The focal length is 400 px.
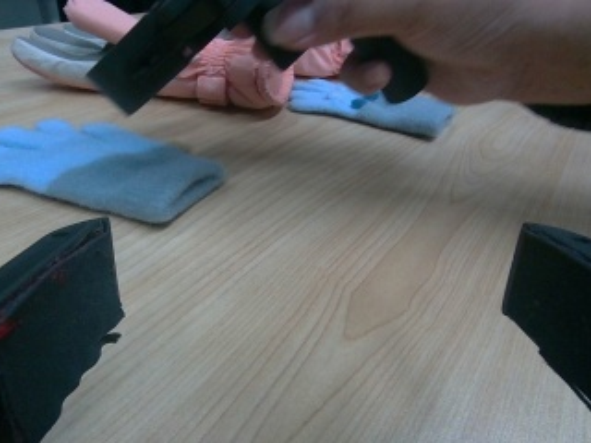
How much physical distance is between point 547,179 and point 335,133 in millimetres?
150

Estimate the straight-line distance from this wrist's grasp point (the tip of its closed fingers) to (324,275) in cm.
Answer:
6.9

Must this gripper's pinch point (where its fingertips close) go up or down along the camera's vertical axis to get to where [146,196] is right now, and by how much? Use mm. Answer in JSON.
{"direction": "up", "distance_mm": 20}

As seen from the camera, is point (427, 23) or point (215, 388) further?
point (427, 23)

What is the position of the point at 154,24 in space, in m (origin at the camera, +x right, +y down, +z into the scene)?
(-0.057, -0.080, 0.159)

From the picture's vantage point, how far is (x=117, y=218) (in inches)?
7.56

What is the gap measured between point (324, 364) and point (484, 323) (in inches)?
2.90

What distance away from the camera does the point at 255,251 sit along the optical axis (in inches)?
7.34

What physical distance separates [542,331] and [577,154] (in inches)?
12.11

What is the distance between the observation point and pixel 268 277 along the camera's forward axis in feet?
0.573

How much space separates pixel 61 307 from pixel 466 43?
0.178 metres

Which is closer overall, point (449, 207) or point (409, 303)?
point (409, 303)

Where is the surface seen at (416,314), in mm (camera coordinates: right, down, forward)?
(50, 39, 169)

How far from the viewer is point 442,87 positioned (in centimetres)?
20.1

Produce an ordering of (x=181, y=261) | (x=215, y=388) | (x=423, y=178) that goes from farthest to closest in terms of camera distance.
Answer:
1. (x=423, y=178)
2. (x=181, y=261)
3. (x=215, y=388)

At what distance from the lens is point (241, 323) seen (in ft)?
0.503

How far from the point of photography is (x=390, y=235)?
0.211 m

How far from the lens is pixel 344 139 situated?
0.965 ft

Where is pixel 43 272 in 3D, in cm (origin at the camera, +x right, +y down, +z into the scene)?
(-4.3, 0.9, 6.5)

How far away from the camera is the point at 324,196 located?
23.2cm

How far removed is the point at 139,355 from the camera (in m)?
0.136

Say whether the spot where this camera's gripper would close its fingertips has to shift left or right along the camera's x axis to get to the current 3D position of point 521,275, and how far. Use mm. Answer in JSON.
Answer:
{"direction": "right", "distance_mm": 45}

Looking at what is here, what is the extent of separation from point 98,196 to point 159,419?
0.374ft

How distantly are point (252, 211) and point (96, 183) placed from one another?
0.258 feet

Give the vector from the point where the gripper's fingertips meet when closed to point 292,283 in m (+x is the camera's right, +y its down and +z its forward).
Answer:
(-0.005, 0.019, 0.060)

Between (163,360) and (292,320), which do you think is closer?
(163,360)

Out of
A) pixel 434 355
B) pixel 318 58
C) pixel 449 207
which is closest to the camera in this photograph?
pixel 434 355
